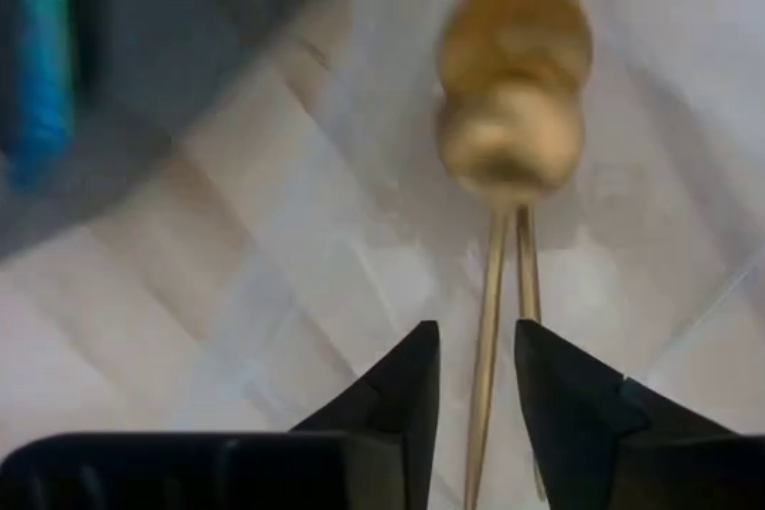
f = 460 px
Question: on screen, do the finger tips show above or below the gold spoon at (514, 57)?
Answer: below

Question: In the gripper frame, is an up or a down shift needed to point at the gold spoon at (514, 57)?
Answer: up

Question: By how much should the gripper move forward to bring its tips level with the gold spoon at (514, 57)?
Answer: 0.030 meters

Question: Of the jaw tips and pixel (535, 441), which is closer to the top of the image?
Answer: the jaw tips

